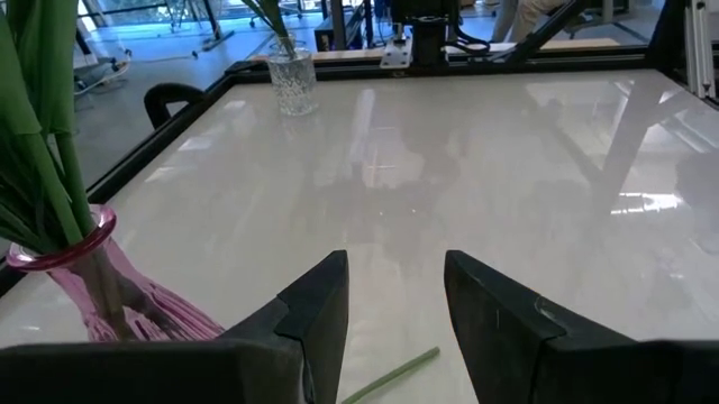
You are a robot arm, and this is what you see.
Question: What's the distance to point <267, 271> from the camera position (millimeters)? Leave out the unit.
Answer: 308

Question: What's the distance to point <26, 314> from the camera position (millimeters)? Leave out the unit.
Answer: 291

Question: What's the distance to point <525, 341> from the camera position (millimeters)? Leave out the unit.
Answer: 63

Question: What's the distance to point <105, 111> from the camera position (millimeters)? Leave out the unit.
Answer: 2770

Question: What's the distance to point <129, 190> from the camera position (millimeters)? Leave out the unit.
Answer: 427

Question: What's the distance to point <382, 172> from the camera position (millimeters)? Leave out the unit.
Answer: 410

